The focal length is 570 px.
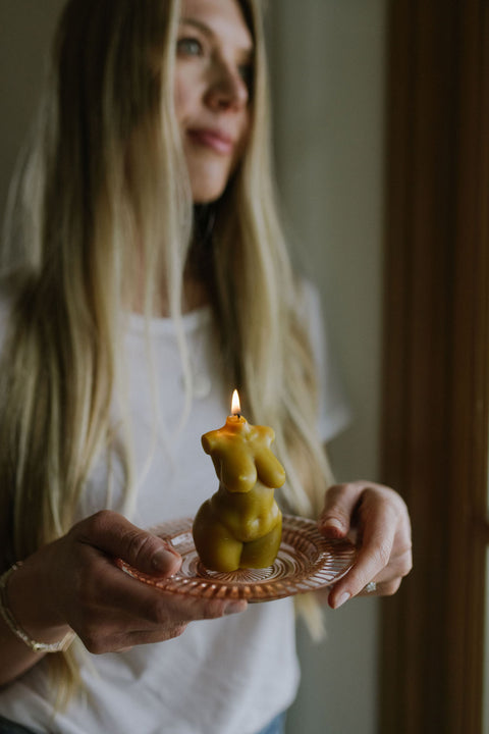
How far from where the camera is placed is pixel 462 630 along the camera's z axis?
794 millimetres

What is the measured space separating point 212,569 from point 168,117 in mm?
550

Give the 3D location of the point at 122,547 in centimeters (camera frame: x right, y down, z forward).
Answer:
(-9, 14, 42)

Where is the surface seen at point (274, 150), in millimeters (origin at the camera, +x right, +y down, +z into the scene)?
(57, -413, 1080)

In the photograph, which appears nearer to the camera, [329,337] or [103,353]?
[103,353]

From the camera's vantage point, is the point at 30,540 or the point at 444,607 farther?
the point at 444,607

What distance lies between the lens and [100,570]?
0.43 metres

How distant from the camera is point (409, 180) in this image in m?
0.83

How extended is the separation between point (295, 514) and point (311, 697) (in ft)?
1.85

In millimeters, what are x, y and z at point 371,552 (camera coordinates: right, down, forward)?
(99, 144, 441)

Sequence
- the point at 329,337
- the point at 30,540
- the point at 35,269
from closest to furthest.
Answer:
the point at 30,540 → the point at 35,269 → the point at 329,337

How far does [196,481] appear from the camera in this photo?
643 millimetres

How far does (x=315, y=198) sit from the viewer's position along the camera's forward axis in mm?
1046

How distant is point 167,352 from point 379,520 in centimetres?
38

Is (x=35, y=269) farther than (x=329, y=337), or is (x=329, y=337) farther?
(x=329, y=337)

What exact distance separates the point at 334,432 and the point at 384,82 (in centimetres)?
56

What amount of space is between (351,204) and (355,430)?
1.28 feet

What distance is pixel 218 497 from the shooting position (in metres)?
0.46

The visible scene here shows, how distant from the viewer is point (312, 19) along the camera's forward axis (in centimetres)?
102

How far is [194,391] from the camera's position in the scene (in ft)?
2.41

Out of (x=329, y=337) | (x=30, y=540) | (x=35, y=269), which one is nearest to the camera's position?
(x=30, y=540)

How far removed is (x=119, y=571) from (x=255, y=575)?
0.10 m

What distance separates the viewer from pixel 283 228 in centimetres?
105
